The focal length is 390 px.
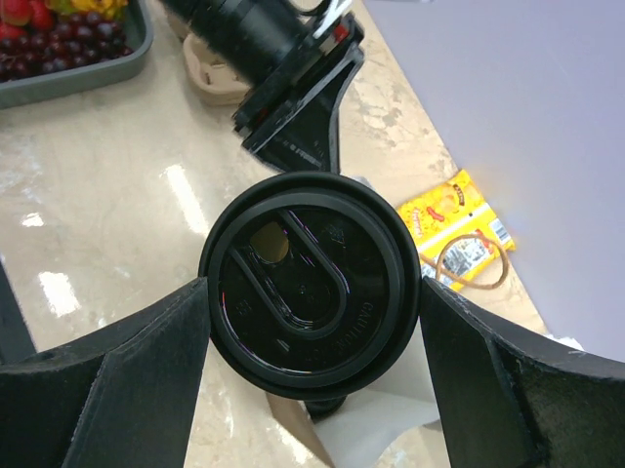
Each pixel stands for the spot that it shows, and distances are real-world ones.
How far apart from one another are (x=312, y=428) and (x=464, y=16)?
0.621m

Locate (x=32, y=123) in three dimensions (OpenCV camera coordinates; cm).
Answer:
(-39.3, -16.0, 51.8)

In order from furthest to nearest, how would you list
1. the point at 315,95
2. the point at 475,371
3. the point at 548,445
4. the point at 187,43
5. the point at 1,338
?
1. the point at 187,43
2. the point at 1,338
3. the point at 315,95
4. the point at 475,371
5. the point at 548,445

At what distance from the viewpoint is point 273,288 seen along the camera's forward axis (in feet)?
0.459

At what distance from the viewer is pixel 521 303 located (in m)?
0.676

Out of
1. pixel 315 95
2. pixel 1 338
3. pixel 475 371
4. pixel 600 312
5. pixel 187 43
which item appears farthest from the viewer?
pixel 600 312

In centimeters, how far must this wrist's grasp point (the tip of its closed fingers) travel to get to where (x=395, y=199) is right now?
53.0

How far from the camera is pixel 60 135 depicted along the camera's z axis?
0.524m

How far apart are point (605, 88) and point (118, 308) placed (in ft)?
2.199

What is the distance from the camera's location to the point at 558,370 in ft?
0.205

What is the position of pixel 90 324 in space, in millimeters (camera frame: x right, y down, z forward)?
(-288, 106, 477)

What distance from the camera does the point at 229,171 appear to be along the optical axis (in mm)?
583

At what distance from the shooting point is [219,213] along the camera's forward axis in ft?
1.843

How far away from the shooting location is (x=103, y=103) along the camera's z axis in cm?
55.3

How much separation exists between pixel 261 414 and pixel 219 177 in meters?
0.340

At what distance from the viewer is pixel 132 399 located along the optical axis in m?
0.083

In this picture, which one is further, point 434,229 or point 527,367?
point 434,229

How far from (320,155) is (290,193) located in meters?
0.154

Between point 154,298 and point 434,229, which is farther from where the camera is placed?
point 434,229

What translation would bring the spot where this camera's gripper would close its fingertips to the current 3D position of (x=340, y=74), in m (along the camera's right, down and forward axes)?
(0.014, -0.119, 0.085)

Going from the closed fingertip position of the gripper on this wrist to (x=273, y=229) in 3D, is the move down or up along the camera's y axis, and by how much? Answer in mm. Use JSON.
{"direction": "up", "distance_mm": 22}

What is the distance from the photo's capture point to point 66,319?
0.471 m

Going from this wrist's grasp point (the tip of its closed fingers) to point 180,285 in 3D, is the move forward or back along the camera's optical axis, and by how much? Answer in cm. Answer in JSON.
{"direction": "forward", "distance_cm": 37.0}

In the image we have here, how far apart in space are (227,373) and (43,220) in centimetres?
31.0

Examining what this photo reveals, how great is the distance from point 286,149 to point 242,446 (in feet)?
1.318

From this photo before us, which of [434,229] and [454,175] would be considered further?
[454,175]

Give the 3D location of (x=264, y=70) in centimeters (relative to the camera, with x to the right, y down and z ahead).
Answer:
(-3.5, -10.7, 24.2)
